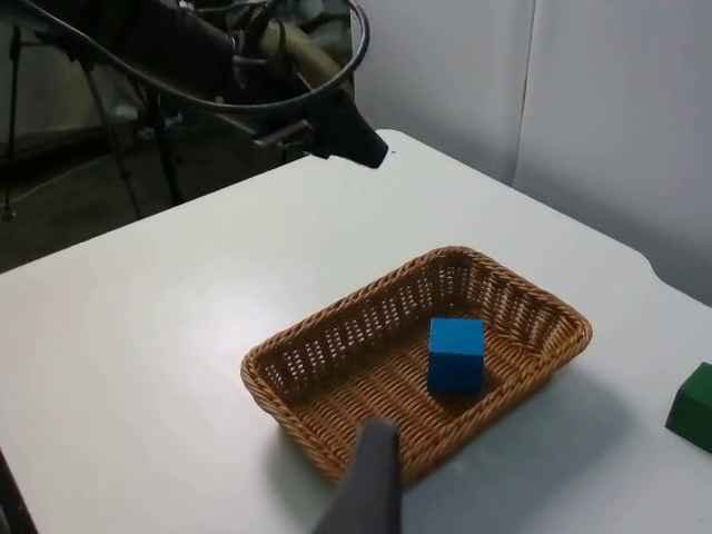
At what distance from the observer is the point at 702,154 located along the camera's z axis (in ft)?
2.530

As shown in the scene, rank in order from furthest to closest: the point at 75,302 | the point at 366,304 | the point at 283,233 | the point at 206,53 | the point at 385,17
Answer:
1. the point at 385,17
2. the point at 283,233
3. the point at 75,302
4. the point at 366,304
5. the point at 206,53

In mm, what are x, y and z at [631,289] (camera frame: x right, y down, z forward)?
(317, 4, 784)

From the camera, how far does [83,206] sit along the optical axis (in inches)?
100.61

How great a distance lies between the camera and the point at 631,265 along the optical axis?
82.0 centimetres

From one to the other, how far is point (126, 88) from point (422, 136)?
2014 millimetres

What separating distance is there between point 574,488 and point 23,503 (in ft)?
1.541

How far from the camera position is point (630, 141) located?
84.1 cm

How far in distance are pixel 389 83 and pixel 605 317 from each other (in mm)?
636

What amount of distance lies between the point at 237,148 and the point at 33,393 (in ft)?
7.621

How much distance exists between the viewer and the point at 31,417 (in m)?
0.660

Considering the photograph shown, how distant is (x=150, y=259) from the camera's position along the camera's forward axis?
860mm

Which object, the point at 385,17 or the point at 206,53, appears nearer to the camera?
the point at 206,53

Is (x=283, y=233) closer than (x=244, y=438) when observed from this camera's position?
No

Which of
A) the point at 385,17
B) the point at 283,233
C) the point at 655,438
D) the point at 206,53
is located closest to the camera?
the point at 206,53

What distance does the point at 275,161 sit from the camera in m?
2.782

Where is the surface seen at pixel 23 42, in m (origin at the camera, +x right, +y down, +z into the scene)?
(-1.170, -0.863, 2.418)

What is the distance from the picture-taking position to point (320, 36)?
214.5 cm

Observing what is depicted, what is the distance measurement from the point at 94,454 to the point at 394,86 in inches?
32.28

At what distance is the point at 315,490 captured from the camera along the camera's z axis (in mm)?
585

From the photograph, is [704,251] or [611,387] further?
[704,251]

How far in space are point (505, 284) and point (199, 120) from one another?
266.8 cm

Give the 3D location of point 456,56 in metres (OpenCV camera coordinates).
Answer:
(0.153, -0.347, 1.027)
